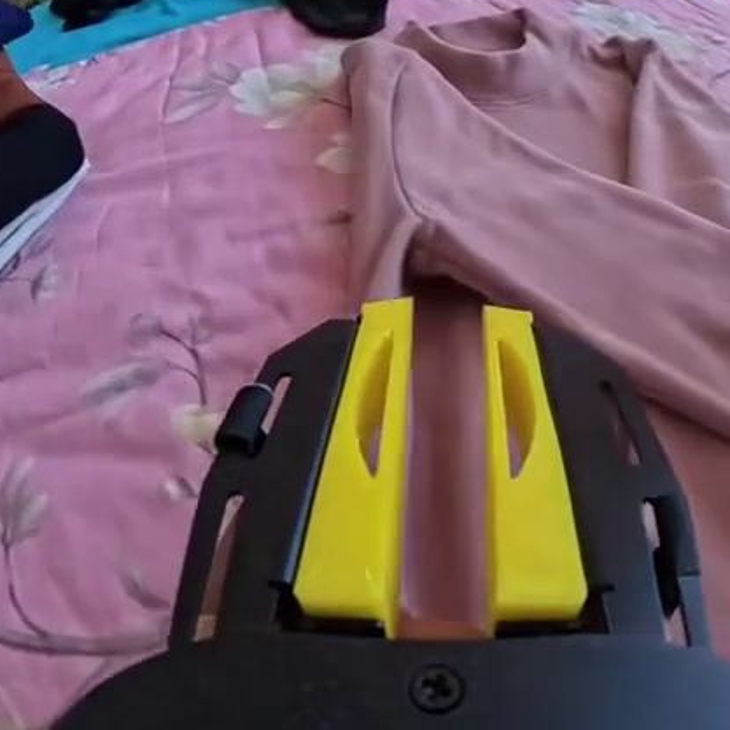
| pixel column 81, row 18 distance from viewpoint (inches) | 21.6 |
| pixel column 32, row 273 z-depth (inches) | 12.5 |
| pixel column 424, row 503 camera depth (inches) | 8.7 |
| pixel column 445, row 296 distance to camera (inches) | 11.1 |
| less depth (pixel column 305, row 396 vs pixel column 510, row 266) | pixel column 305, row 396 |
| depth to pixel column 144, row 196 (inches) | 13.6 |
